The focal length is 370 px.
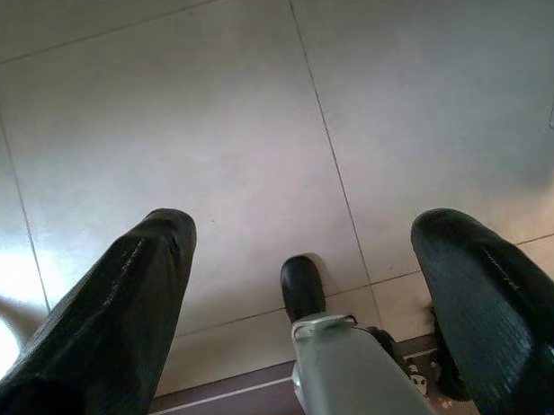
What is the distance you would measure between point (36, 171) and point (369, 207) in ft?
2.03

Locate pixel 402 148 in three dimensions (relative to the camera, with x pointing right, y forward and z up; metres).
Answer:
(0.226, 0.658, 0.106)

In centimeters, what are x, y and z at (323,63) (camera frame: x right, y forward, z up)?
(8.4, 66.6, 26.3)

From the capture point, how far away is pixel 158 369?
0.08 meters

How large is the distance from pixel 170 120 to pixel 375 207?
40.6 cm

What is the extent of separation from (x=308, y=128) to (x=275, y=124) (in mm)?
59

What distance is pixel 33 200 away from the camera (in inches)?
27.00

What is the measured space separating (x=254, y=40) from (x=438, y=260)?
2.201 feet

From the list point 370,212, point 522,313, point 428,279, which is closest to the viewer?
point 522,313

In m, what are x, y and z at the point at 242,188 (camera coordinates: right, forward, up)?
(-0.063, 0.669, 0.035)

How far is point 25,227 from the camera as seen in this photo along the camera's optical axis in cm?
68.5

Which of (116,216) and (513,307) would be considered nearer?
(513,307)

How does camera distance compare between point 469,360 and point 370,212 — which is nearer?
point 469,360

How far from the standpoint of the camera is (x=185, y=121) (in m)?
0.68

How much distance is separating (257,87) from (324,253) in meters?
0.33

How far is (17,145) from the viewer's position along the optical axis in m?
0.69

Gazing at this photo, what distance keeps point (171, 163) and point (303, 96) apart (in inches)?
10.67

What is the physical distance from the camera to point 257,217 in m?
0.67

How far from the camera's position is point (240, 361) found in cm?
66.7

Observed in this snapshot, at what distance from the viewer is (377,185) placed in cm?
65.9

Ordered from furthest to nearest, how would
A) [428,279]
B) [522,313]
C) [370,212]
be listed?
[370,212] → [428,279] → [522,313]

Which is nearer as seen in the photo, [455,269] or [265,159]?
[455,269]

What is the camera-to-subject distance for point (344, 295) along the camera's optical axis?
0.66m
